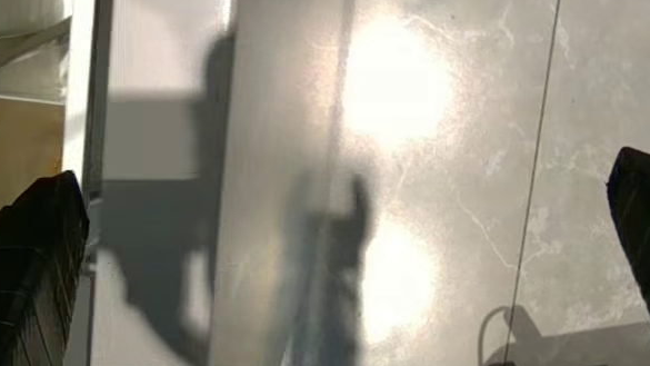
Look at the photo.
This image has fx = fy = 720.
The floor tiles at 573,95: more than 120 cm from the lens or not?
No
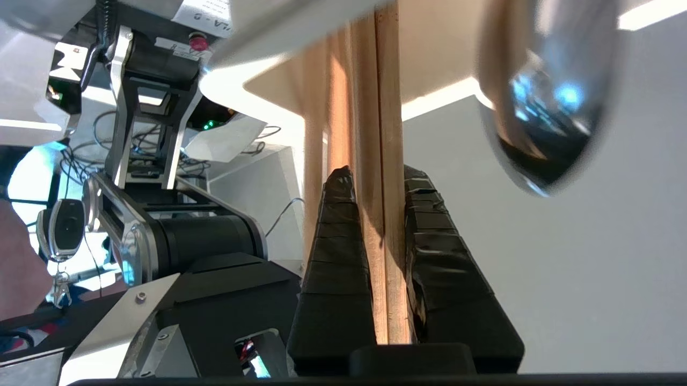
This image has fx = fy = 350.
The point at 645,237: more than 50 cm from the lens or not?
Yes
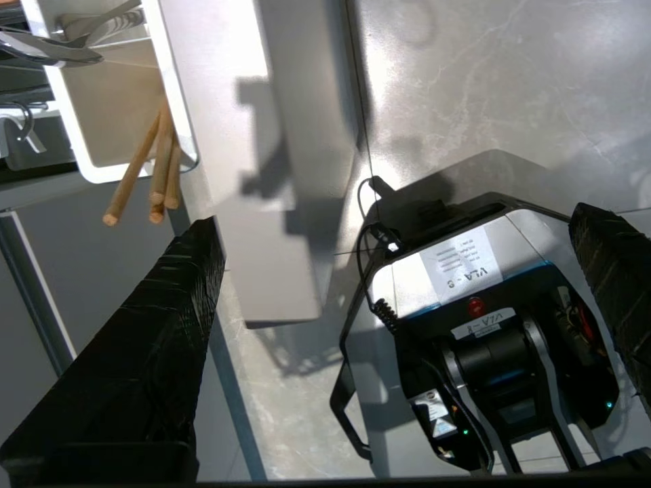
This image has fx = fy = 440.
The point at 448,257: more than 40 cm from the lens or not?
Yes
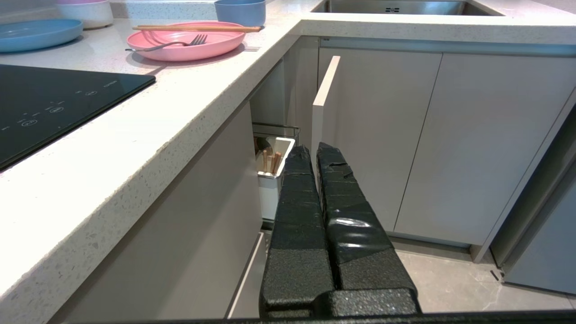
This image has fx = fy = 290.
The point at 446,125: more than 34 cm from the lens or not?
Yes
